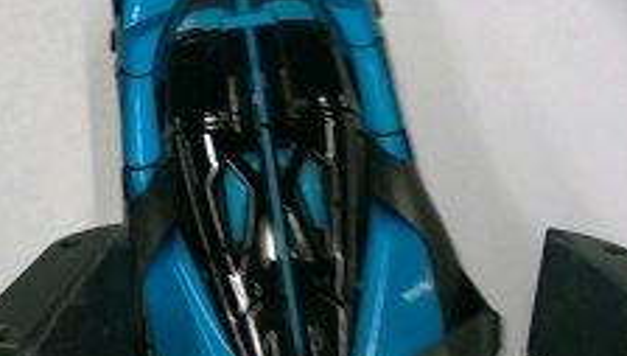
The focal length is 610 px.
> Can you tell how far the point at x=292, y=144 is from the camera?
12.9 centimetres.
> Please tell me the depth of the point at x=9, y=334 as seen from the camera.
6.3 centimetres.
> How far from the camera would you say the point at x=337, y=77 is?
14.0 centimetres.
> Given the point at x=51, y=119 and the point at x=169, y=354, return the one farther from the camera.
The point at x=51, y=119.
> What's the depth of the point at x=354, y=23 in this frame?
15.2 centimetres.
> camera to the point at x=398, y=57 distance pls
17.2 centimetres.
